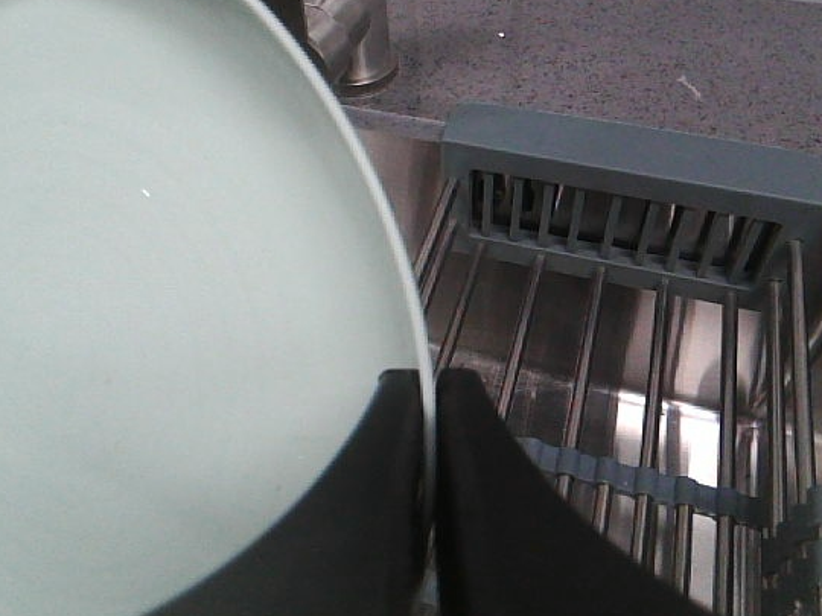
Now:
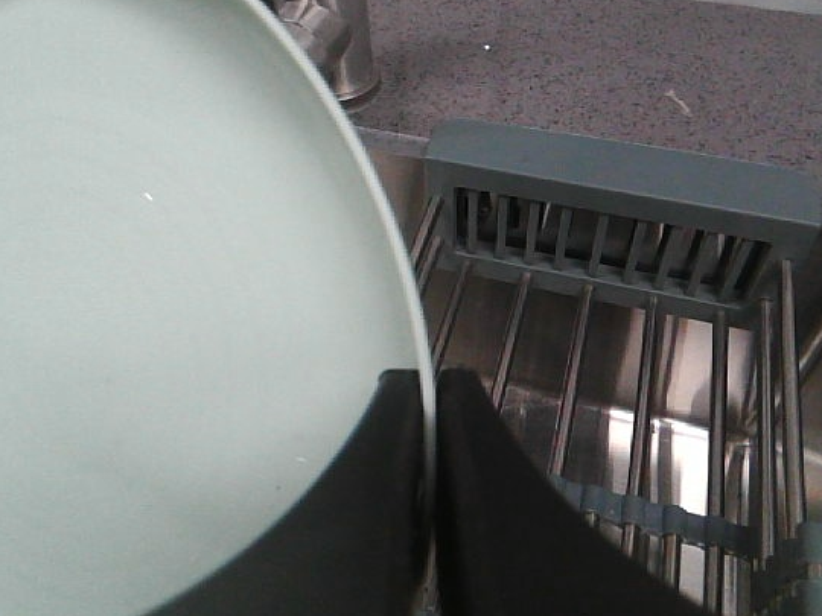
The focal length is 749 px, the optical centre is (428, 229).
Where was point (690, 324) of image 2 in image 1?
[699, 306]
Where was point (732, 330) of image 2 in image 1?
[742, 311]
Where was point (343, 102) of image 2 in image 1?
[358, 90]
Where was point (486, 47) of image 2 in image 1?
[500, 35]
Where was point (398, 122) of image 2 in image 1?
[415, 106]
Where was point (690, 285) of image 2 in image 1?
[700, 266]
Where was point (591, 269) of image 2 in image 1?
[603, 252]
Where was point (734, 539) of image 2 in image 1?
[744, 509]
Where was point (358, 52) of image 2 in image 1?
[376, 38]
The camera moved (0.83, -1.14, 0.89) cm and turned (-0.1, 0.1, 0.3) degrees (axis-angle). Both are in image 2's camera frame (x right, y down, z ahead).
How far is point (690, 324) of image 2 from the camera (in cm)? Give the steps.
Same point in image 1: (699, 306)
Lens distortion: small
Corrected for the turn = (699, 306) rotated by (0.1, -0.1, -0.3) degrees = (698, 303)
Disparity in y = 303 − 324 = -21 px
Pixels from centre = 303 − 229 = 74 px
Depth = (focal length × move down − pixels from centre × move ahead) / disparity = (749 × (-1.14) − 74 × 0.89) / (-21) = (-853.86 − 65.86) / (-21) = -919.72 / (-21) = 43.8 cm
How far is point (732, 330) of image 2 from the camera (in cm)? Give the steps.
Same point in image 1: (742, 311)
Lens distortion: small
Corrected for the turn = (742, 311) rotated by (0.1, -0.1, -0.3) degrees = (741, 308)
Disparity in y = 308 − 330 = -22 px
Pixels from centre = 308 − 229 = 79 px
Depth = (focal length × move down − pixels from centre × move ahead) / disparity = (749 × (-1.14) − 79 × 0.89) / (-22) = (-853.86 − 70.31) / (-22) = -924.17 / (-22) = 42.0 cm
